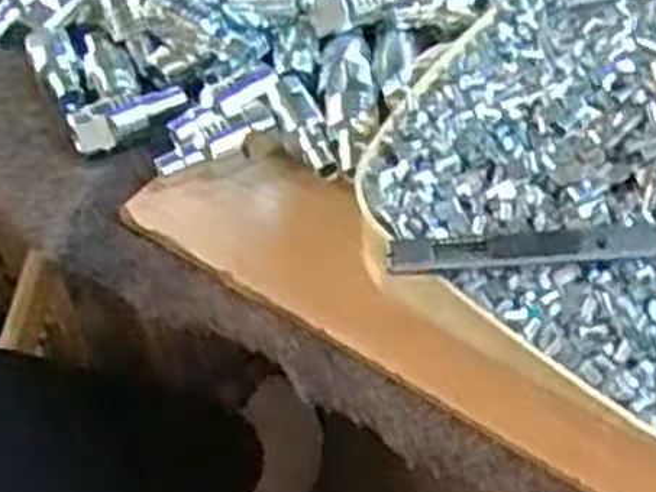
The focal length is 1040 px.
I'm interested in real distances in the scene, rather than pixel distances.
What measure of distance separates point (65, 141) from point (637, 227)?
25.8cm

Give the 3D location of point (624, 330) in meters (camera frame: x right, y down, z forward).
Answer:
(0.091, 0.026, 0.315)

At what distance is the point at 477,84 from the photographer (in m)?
0.396

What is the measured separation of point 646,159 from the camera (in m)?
0.343

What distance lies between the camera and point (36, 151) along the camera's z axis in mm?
468

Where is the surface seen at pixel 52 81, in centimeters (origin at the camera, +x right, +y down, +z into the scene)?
(-12.4, -7.4, 47.6)

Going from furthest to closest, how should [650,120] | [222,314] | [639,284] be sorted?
[222,314] > [650,120] > [639,284]

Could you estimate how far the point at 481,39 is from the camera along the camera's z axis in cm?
41.9

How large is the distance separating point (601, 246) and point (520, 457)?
7.7cm

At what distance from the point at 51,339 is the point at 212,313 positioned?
1.638 feet

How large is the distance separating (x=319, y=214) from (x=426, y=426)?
104 millimetres

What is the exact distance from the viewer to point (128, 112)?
46.0cm

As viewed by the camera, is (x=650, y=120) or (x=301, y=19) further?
(x=301, y=19)

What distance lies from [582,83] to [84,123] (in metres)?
0.211

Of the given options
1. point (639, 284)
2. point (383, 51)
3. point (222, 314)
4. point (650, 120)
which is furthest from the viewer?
point (383, 51)

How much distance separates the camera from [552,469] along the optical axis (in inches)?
13.42

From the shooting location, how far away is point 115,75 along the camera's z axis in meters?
0.468

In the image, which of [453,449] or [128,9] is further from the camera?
[128,9]

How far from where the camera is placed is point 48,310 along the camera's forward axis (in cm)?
85.7

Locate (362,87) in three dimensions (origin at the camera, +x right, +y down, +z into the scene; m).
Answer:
(0.014, -0.064, 0.426)

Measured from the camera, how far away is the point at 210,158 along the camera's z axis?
439 mm

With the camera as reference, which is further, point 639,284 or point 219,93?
point 219,93
